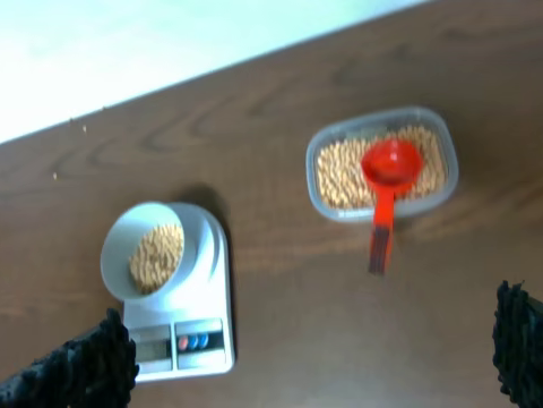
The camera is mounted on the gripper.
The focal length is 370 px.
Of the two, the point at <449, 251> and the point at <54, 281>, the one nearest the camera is the point at <449, 251>.
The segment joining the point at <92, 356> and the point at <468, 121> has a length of 0.48 m.
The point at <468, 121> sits 0.45 m from the camera.
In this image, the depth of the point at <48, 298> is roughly 0.59 m.
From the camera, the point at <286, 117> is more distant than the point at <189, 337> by 0.08 m.
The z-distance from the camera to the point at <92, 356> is 0.09 m.
